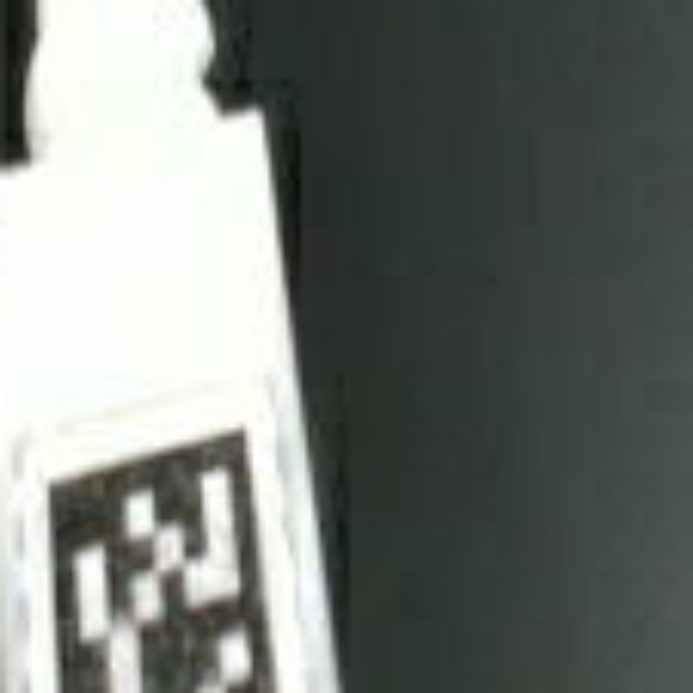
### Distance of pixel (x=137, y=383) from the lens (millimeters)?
Approximately 95 mm.

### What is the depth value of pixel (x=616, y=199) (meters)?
Approximately 0.142 m.

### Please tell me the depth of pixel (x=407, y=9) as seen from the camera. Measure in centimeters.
Approximately 15.0 cm.

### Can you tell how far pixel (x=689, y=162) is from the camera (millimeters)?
Approximately 144 mm.

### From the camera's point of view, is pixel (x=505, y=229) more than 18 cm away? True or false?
False.

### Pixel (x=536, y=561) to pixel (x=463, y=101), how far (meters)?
Approximately 0.042 m.

